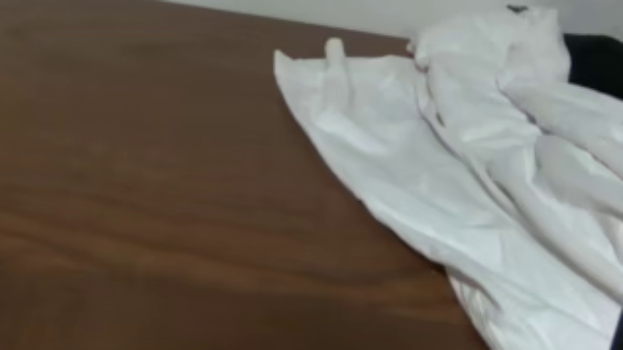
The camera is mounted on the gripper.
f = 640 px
**Need to know how much deeper the surface at (276,175) is than the surface at (588,323).
(A) 97 mm (B) 45 mm (C) 212 mm**
A

**I'm checking: the clothes seen at (620,231) further than 200 mm from the camera?
(A) Yes (B) No**
A

**Say the depth of the surface at (551,172).
(A) 372 mm (B) 775 mm**
A

**What distance separates the surface at (574,179) from the camera?
(A) 758 mm (B) 356 mm**
B

**What is the depth value of the surface at (140,32)?
(A) 972 mm (B) 292 mm (C) 532 mm (D) 160 mm**
C

**What's the camera depth reading for the surface at (437,148)?
(A) 444 mm (B) 710 mm**
A

**Let me know the depth of the surface at (97,36).
(A) 514 mm (B) 964 mm**
A

**The clothes seen at (620,231) from the surface at (140,32), distance?
(A) 850 mm (B) 395 mm (C) 579 mm (D) 1248 mm**
B

